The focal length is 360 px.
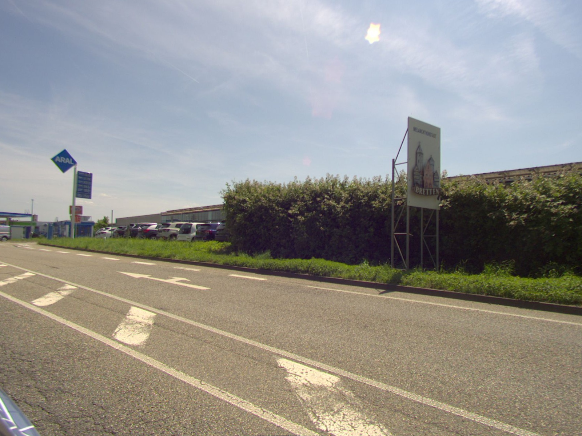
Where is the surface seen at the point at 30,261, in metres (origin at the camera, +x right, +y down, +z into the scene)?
(-11.85, 1.93, 16.30)

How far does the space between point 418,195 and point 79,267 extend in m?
12.2

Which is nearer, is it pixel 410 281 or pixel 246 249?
pixel 410 281

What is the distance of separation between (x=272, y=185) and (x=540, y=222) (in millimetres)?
9911

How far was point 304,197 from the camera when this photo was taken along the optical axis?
14362 millimetres

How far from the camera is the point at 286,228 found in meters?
14.1

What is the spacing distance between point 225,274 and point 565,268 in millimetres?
9076

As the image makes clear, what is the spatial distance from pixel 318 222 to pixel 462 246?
4609 millimetres

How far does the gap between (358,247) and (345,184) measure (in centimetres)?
269

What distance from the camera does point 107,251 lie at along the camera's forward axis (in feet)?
62.9

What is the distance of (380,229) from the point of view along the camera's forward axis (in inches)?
475

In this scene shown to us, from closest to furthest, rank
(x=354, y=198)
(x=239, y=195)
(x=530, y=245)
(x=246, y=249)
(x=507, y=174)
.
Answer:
(x=530, y=245) < (x=354, y=198) < (x=246, y=249) < (x=239, y=195) < (x=507, y=174)

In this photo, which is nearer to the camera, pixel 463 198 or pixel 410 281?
pixel 410 281

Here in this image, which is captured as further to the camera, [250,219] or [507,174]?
[507,174]

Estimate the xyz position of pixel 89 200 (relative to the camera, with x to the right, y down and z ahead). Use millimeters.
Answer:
(-18386, -1532, 32783)

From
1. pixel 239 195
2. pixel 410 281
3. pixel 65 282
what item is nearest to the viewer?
pixel 410 281

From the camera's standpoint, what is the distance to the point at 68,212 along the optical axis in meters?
33.1

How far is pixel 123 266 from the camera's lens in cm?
1423

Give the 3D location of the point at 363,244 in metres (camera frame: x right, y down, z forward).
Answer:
(2.34, 0.83, 11.69)

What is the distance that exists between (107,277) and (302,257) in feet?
20.7

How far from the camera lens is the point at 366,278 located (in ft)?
28.8

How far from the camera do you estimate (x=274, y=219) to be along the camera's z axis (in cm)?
1420

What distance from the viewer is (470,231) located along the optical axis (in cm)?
1033
